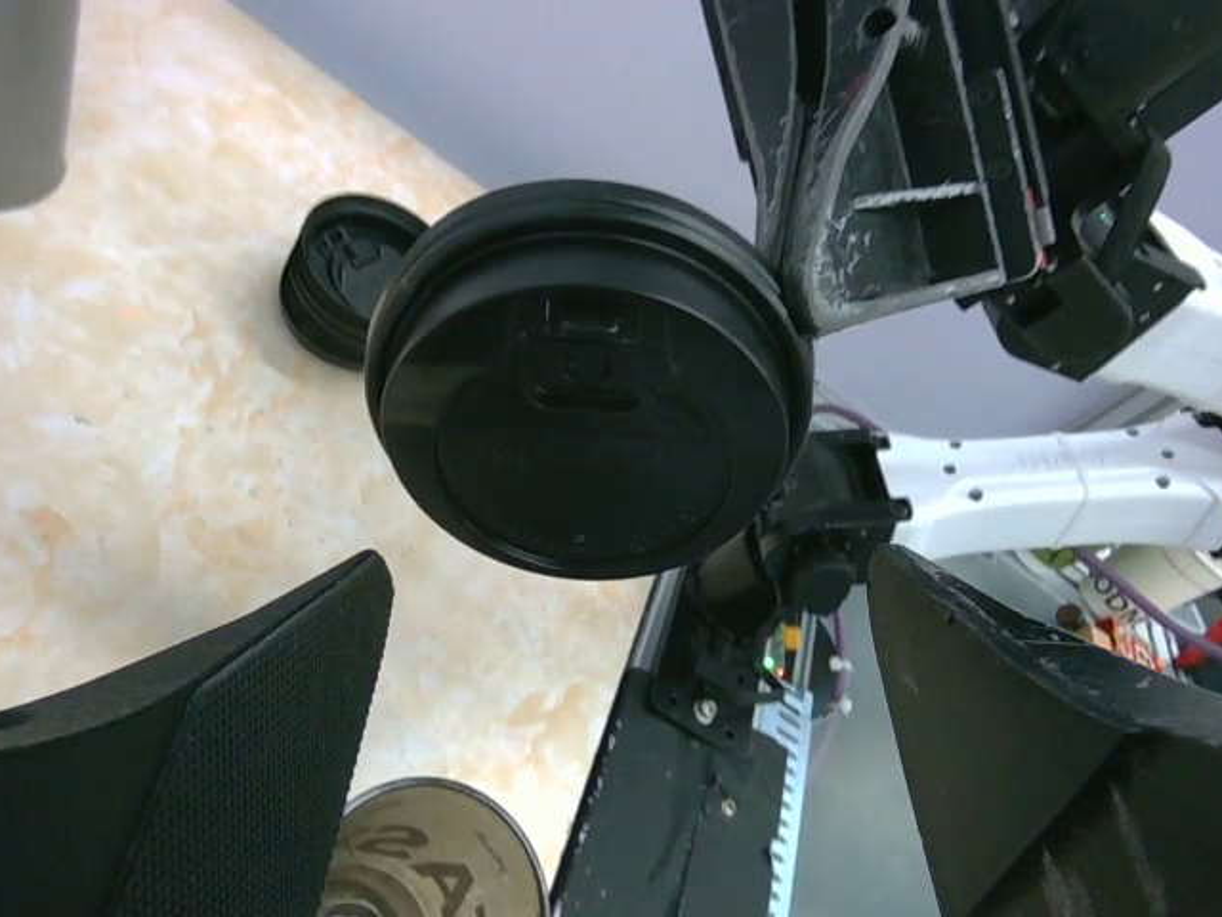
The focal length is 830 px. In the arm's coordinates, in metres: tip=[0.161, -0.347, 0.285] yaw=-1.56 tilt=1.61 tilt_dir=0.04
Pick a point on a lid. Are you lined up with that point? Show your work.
Lid: pixel (590, 371)
Where the gripper would land, going straight down: (280, 915)
Error right in the image: about -0.020 m (measured in the arm's xy plane; from this camera angle, the point appears right of the landing spot)
Error up in the image: about 0.021 m
Image right, in the arm's axes = (cos(yaw), sin(yaw)) = (cos(-1.56), sin(-1.56)) = (0.011, -1.000)
Image up, in the arm's axes = (-sin(yaw), cos(yaw)) = (1.000, 0.011)
Move = error right * image right + error up * image up = -0.020 * (0.011, -1.000) + 0.021 * (1.000, 0.011) = (0.021, 0.020) m
New position = tip + move = (0.161, -0.347) + (0.021, 0.020) = (0.182, -0.327) m
Length of the move = sqrt(0.021^2 + 0.020^2) = 0.029 m
Lined up (within 0.02 m)? 0.029 >= 0.02, so no
